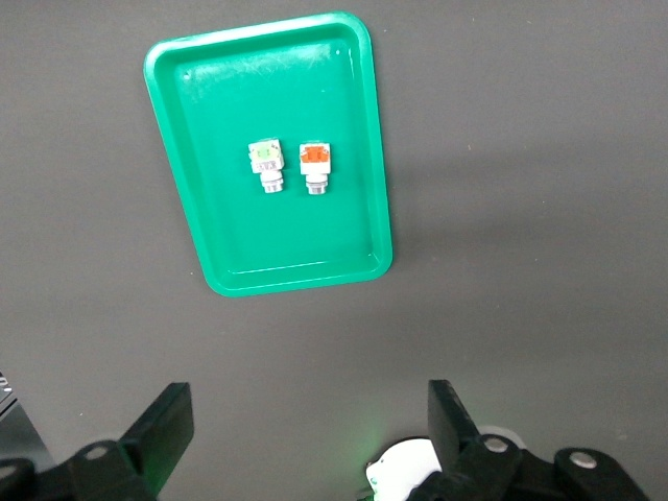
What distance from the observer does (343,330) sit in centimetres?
63.5

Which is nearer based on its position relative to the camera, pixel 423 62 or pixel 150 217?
pixel 423 62

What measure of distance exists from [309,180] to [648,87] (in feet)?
1.415

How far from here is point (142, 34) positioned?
476 millimetres

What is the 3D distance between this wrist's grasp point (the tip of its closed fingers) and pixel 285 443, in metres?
0.637

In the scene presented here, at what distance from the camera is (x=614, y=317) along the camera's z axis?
621mm

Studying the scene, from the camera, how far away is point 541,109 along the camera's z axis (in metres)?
0.503

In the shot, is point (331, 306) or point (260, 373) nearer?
point (331, 306)

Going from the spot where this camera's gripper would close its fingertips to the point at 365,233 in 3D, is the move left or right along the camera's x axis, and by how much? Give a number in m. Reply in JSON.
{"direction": "right", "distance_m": 0.050}

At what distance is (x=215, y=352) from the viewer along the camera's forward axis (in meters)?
0.655

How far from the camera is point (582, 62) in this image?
0.482 m

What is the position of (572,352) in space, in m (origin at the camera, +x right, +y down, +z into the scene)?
(0.379, 0.157, 0.646)

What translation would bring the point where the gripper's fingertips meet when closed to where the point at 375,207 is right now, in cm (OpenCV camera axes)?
(6.0, -12.5, 36.5)

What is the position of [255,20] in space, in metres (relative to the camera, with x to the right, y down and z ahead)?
(-0.096, -0.275, 0.470)

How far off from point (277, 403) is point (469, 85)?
1.874ft

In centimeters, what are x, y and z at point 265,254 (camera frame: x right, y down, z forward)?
(-10.3, -0.1, 58.5)

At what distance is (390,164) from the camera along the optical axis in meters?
0.533

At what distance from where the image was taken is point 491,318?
0.623m

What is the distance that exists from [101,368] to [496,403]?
67.0cm

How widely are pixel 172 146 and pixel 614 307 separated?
67.3 cm

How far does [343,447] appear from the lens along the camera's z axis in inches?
28.88

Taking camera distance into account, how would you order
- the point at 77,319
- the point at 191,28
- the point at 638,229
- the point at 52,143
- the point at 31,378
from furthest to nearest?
the point at 31,378 → the point at 77,319 → the point at 638,229 → the point at 52,143 → the point at 191,28

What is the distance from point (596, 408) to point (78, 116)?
913 millimetres

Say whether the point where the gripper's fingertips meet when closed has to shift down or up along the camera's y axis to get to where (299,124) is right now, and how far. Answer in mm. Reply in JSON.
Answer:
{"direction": "up", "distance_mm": 228}

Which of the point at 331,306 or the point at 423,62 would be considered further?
the point at 331,306

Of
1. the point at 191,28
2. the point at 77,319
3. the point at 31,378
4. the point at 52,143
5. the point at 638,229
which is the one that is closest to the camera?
the point at 191,28

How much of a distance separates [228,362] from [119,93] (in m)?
0.422
